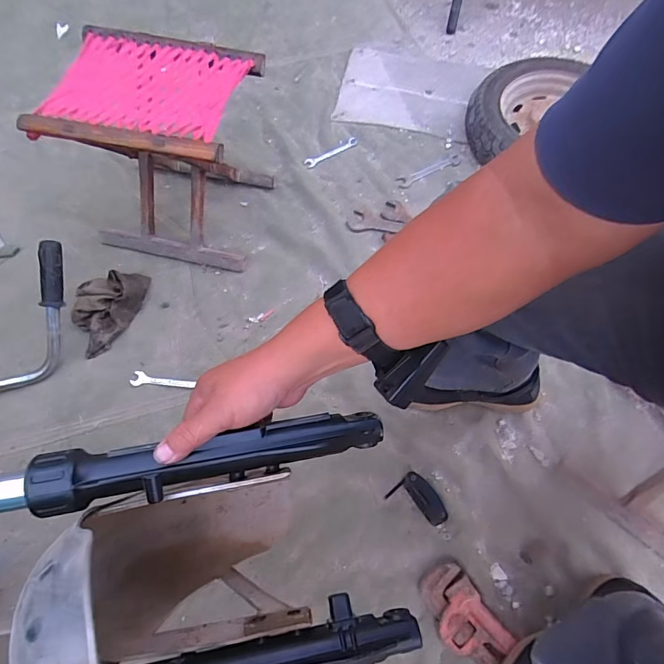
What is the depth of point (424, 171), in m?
0.995
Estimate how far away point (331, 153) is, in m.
1.029
